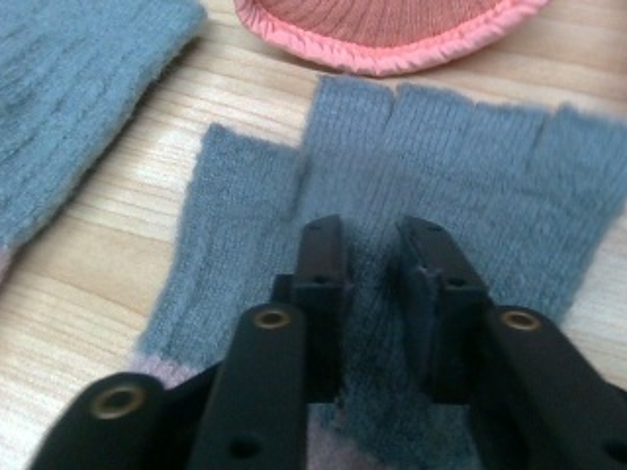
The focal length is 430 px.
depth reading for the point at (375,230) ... 4 inches
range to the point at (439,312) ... 3 inches
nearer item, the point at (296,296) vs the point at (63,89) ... The point at (296,296)
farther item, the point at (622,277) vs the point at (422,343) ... The point at (622,277)
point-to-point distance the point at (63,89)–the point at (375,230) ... 5 inches
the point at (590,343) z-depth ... 4 inches
